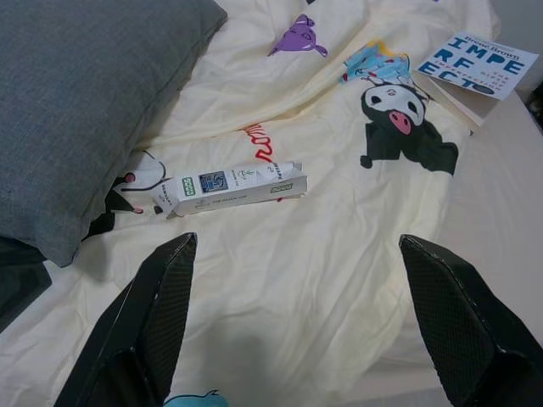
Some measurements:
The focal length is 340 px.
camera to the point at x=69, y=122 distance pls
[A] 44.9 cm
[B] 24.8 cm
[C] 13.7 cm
B
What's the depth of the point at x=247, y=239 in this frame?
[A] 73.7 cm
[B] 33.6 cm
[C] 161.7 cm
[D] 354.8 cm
B
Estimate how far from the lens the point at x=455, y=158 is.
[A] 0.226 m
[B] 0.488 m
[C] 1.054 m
B
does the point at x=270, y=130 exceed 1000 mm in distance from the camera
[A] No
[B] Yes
A
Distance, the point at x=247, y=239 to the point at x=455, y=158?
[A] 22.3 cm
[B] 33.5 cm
B
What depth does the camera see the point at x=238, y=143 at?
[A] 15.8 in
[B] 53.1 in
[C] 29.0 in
A
